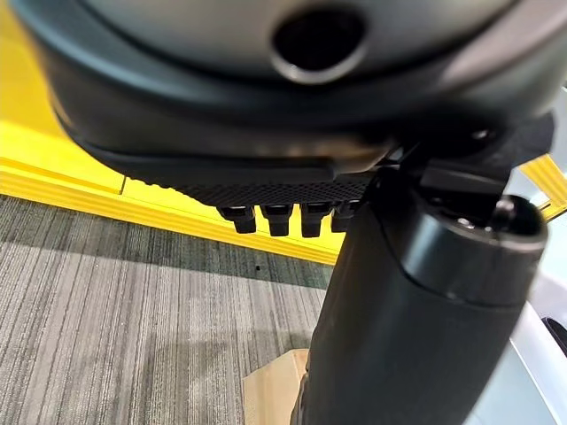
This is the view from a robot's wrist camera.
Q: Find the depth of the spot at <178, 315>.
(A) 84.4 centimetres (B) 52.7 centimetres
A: B
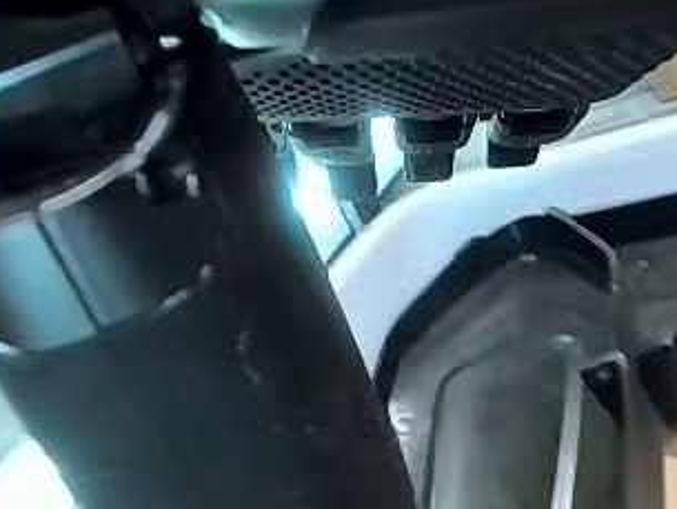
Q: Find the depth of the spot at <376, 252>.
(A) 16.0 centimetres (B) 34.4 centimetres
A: B
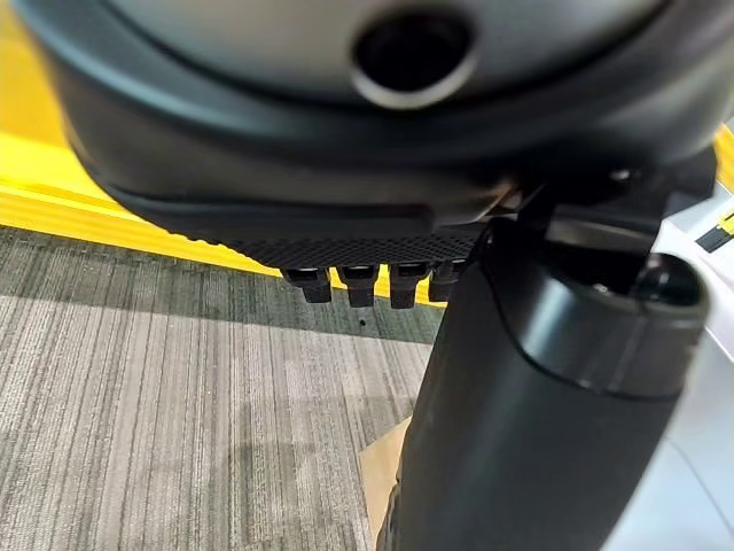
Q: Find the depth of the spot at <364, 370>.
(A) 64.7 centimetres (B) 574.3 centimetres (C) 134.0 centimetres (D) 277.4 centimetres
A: A
